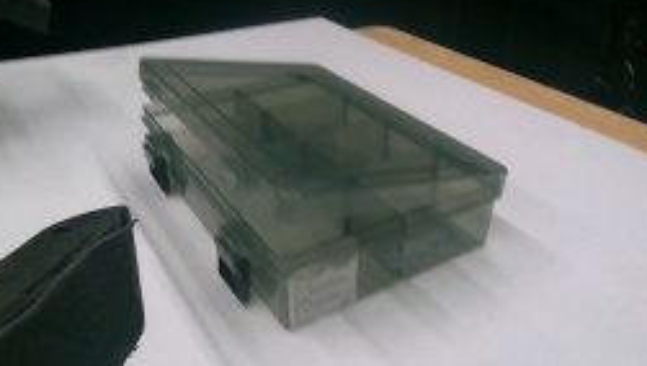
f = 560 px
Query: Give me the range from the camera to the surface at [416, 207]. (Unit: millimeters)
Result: It's roughly 280 mm from the lens.
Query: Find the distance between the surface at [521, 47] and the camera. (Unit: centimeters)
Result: Roughly 174.6 cm from the viewpoint.
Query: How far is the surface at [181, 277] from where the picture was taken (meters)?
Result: 0.289 m.
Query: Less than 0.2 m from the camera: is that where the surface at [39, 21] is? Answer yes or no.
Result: No.
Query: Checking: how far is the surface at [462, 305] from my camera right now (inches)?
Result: 10.7 in.
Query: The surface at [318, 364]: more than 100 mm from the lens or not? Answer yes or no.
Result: Yes.
